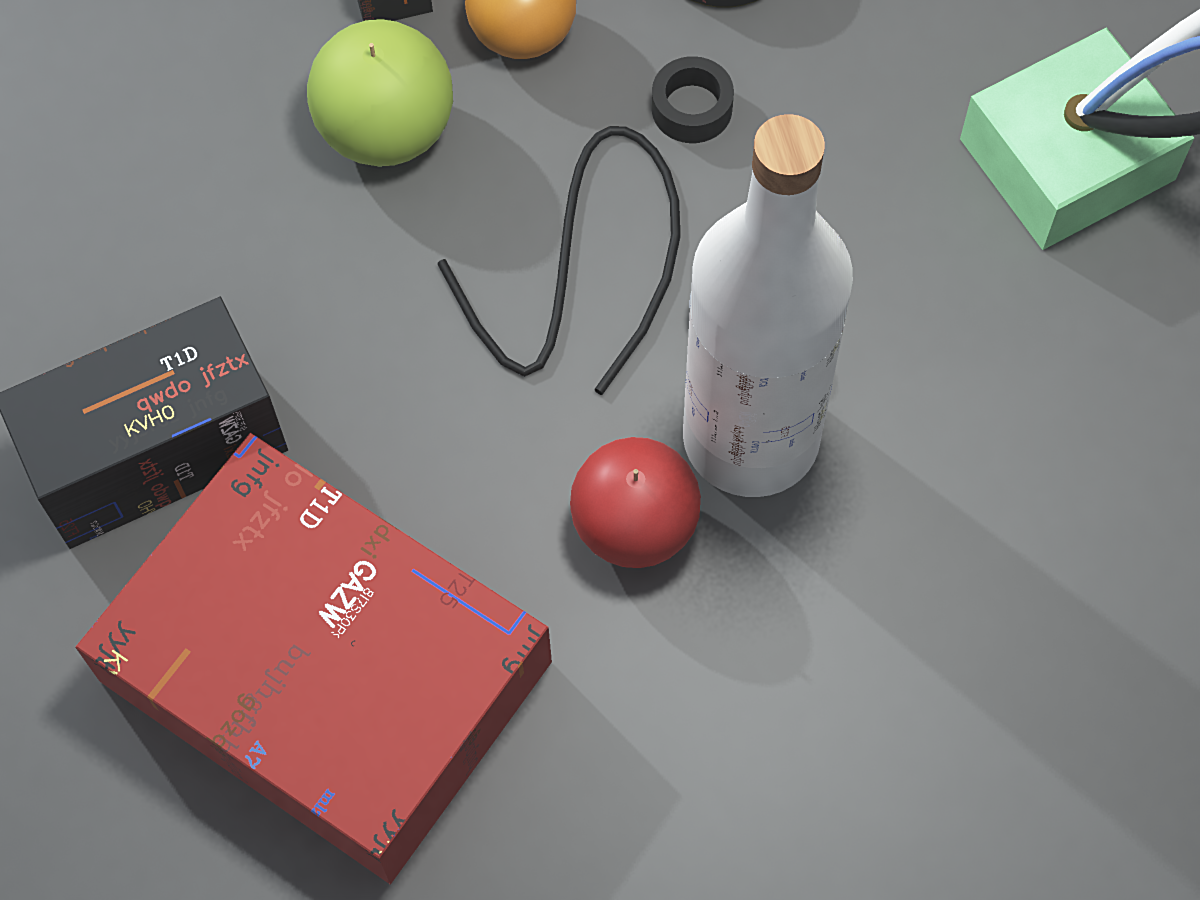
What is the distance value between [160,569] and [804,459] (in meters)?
0.342

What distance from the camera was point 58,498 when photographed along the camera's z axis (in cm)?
113.2

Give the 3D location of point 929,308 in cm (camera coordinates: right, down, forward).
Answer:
(18.6, -8.0, 124.2)

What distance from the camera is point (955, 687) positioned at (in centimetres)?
115.2

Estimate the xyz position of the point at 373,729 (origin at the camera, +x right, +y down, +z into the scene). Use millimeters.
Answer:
(-112, 138, 1086)

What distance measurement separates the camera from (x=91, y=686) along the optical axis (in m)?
1.157

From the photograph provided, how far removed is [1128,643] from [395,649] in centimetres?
38.6

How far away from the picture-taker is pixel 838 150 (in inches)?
50.56

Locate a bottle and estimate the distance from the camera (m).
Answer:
[766,322], 1.018 m

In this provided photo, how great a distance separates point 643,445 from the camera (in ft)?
3.762

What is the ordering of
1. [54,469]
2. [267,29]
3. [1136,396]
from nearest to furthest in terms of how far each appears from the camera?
[54,469]
[1136,396]
[267,29]

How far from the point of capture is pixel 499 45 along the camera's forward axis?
1279mm

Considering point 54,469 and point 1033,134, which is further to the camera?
point 1033,134

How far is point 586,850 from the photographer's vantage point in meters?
1.120

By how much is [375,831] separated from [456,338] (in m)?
0.303

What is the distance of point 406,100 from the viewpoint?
1.223m

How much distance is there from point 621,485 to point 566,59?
1.018 feet

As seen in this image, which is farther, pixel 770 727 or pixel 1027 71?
pixel 1027 71
